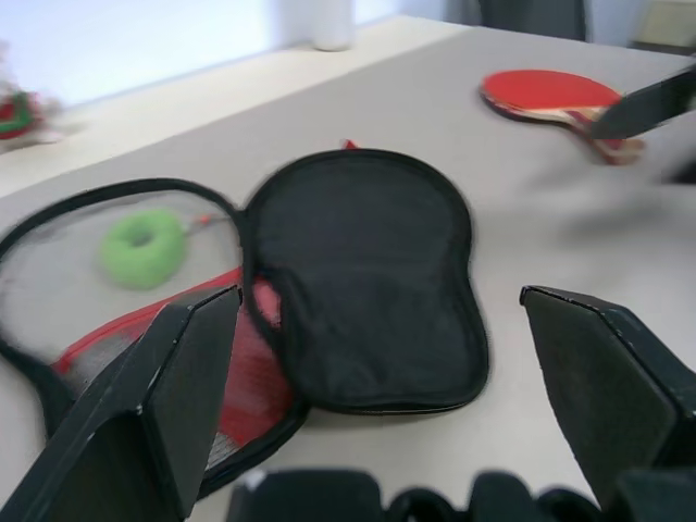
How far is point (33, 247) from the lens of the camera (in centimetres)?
31.6

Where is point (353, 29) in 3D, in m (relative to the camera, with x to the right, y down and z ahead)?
(0.012, -0.399, 0.726)

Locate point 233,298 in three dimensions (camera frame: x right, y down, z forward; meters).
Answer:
(-0.026, 0.008, 0.100)

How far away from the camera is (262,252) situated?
0.300 metres

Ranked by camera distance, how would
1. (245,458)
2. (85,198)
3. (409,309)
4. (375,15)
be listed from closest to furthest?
(245,458)
(409,309)
(85,198)
(375,15)

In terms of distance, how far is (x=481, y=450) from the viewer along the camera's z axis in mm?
193

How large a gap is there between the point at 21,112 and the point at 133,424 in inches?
20.27

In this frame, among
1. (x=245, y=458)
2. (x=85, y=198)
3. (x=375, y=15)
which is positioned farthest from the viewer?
(x=375, y=15)

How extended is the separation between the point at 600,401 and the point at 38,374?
0.876ft

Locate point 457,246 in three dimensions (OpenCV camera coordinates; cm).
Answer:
(7.7, -1.2, 30.0)

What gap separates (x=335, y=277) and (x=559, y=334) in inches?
7.77

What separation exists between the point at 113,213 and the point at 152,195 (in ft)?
0.116

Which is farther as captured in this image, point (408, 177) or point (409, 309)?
point (408, 177)

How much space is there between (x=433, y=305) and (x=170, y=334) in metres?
0.204

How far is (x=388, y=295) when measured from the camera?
26.6 centimetres

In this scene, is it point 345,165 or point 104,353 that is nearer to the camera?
point 104,353

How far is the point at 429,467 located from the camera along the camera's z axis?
0.620 feet

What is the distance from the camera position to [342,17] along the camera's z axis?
0.712m

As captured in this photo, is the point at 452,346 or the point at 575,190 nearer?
the point at 452,346

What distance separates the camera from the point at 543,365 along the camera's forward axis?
9.5 cm

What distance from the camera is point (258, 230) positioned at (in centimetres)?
32.0

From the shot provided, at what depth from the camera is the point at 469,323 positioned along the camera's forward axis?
248 mm

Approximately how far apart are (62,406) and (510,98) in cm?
51.0
